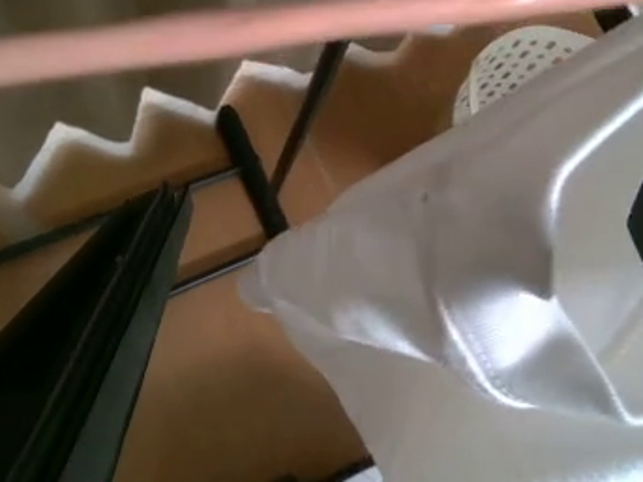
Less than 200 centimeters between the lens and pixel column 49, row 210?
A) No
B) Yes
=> B) Yes
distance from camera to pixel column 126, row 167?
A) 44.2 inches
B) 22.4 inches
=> A) 44.2 inches
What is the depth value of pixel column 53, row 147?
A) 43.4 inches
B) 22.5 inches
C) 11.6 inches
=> A) 43.4 inches
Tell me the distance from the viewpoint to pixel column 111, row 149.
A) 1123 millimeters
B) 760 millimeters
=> A) 1123 millimeters
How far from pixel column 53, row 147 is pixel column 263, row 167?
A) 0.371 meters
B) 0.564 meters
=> A) 0.371 meters
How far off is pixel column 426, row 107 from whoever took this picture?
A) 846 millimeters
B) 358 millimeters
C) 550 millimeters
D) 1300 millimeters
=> D) 1300 millimeters
